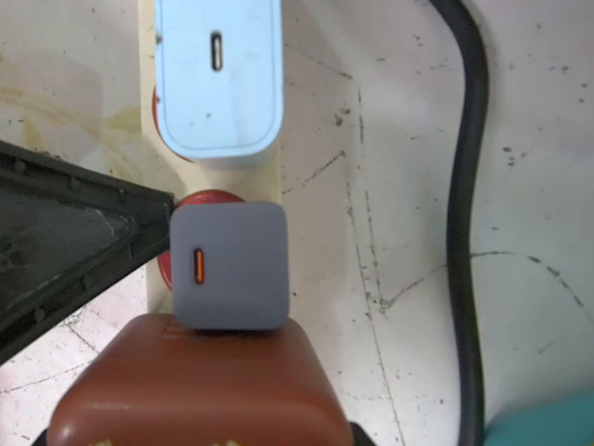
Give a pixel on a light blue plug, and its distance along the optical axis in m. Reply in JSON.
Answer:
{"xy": [217, 52], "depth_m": 0.089}

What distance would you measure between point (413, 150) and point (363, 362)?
0.07 meters

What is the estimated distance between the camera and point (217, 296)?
98mm

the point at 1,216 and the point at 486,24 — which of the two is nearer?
the point at 1,216

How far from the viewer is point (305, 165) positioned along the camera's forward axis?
16.3 centimetres

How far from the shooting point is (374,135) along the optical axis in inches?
6.48

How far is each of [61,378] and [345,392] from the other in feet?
0.38

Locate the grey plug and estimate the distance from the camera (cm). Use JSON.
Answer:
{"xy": [229, 265], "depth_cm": 9.8}

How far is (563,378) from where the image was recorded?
17.2cm

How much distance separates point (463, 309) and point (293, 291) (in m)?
0.06

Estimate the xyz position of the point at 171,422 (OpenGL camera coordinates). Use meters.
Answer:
(-0.021, -0.031, -0.068)

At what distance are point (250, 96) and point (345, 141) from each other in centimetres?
7.8

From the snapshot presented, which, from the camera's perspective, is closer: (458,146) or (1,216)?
(1,216)

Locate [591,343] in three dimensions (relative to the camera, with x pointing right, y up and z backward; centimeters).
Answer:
(9.6, -3.8, -17.2)

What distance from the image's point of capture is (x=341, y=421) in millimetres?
77

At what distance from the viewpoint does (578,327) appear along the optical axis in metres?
0.17

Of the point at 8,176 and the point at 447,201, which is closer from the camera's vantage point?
the point at 8,176

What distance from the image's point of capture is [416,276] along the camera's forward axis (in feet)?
0.55

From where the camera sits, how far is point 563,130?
0.17 metres
